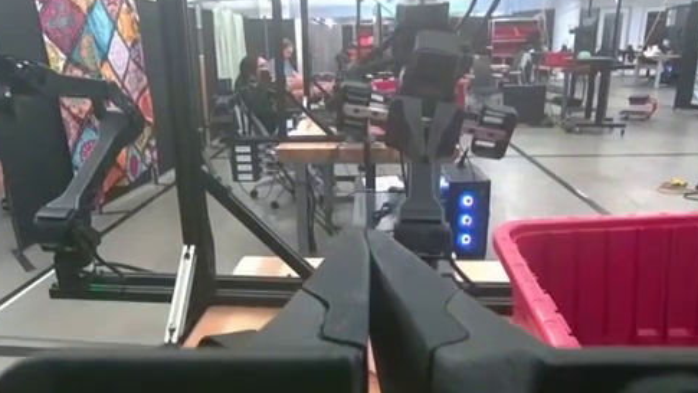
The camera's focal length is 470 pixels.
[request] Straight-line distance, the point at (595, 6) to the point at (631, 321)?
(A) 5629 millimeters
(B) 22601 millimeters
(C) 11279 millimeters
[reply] A
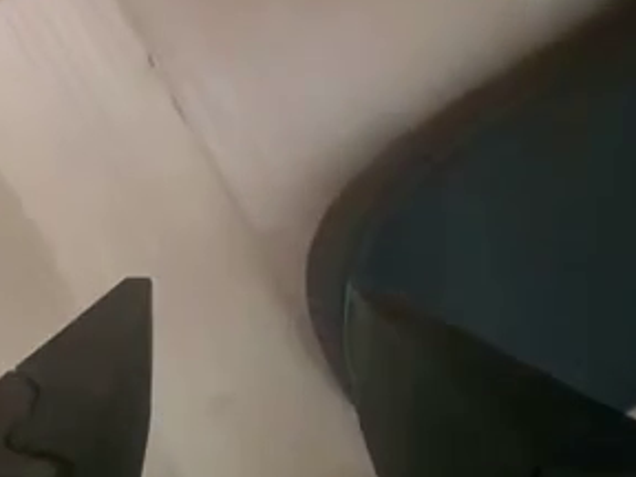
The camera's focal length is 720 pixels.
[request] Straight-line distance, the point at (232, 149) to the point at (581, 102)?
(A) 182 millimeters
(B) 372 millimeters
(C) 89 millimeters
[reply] C
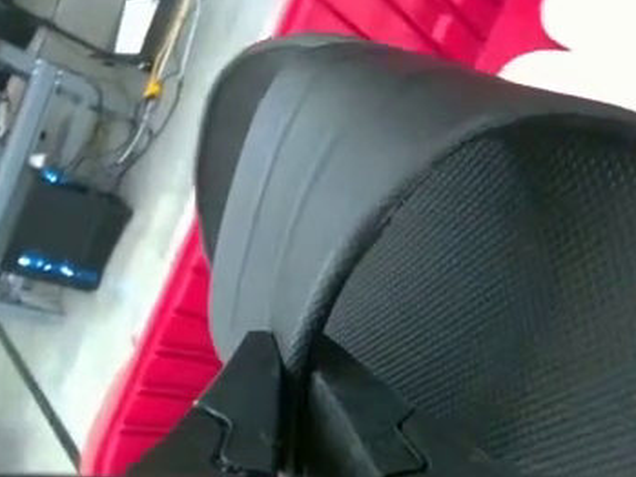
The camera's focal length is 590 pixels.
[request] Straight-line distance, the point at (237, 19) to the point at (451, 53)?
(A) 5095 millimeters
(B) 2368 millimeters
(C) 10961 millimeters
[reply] B
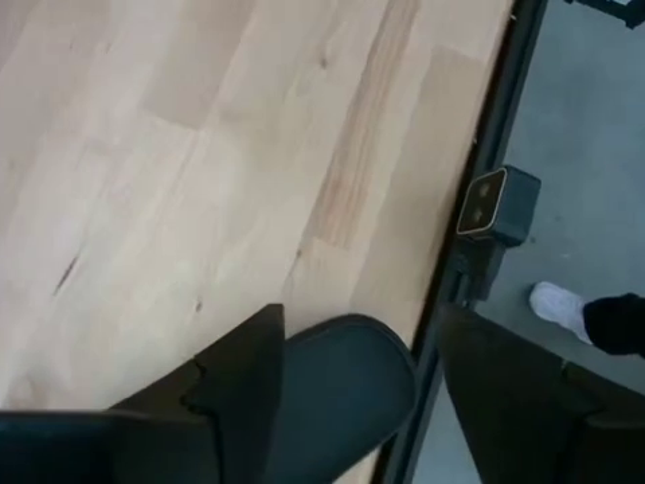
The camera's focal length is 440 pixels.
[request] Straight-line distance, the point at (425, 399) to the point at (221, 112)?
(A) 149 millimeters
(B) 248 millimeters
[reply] B
